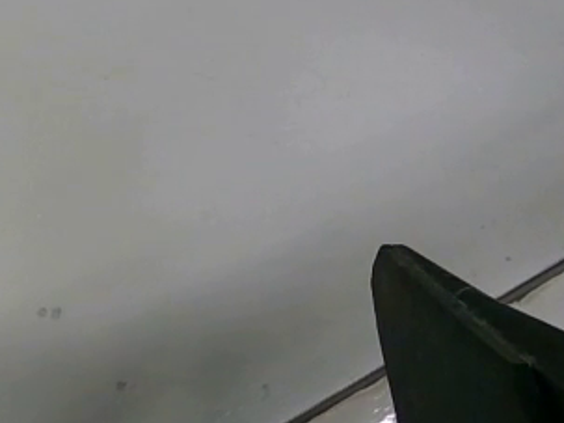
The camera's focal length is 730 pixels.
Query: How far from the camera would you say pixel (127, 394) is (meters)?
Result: 0.285 meters
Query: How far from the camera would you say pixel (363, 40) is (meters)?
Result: 0.362 meters
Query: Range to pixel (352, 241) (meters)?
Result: 0.340 meters
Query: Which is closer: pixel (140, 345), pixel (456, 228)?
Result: pixel (140, 345)
